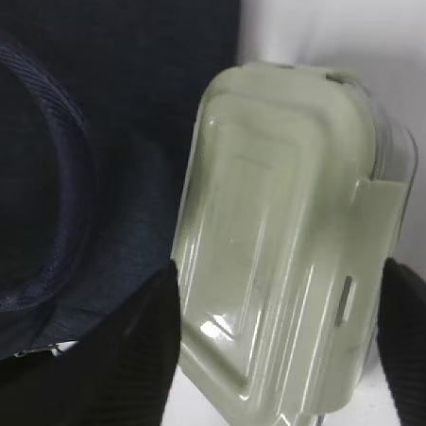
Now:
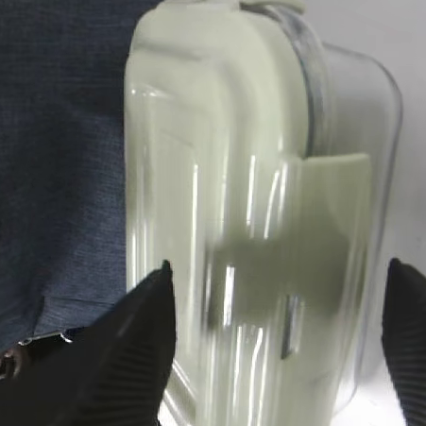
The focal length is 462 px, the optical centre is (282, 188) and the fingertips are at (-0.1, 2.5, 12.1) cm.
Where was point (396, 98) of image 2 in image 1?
[414, 150]
